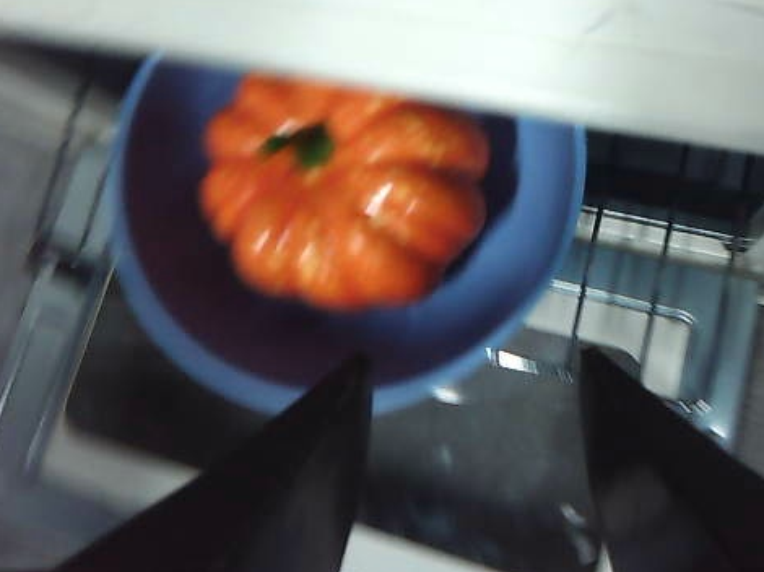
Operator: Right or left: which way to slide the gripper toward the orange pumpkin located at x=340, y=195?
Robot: Left.
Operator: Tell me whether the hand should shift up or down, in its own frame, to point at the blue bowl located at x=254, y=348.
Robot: You'd move down.
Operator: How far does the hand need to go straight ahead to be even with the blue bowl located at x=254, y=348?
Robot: Something like 7.3cm.
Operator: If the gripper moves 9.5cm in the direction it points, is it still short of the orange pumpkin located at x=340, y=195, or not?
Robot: no
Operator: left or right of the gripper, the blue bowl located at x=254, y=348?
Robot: Left, no doubt.
